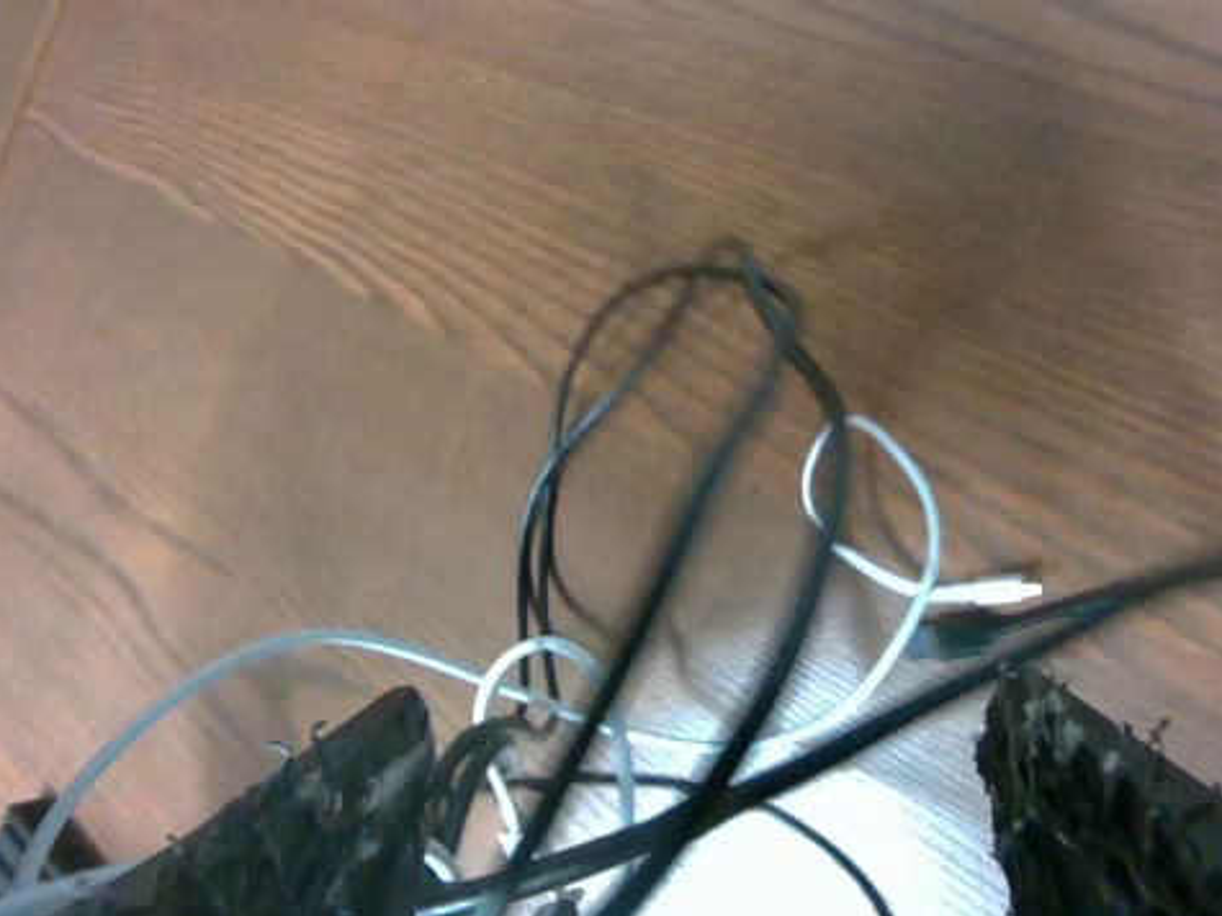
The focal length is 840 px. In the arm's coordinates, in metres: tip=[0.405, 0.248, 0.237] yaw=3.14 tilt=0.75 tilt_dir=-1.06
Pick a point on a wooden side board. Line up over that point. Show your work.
Wooden side board: pixel (1130, 217)
Where the gripper would land: (961, 677)
Error right in the image ≈ 0.072 m
Error up in the image ≈ 0.166 m
Image right, in the arm's axes = (cos(yaw), sin(yaw)) = (cos(3.14), sin(3.14)) = (-1.000, 0.002)
Image up, in the arm's axes = (-sin(yaw), cos(yaw)) = (-0.002, -1.000)
Move = error right × image right + error up × image up = 0.072 × (-1.000, 0.002) + 0.166 × (-0.002, -1.000) = (-0.072, -0.166) m
Goal = tip + move = (0.405, 0.248) + (-0.072, -0.166) = (0.333, 0.082) m
Length of the move = √((-0.072)² + (-0.166)²) = 0.181 m
Lined up already (within 0.02 m)? 0.181 ≥ 0.02, so no
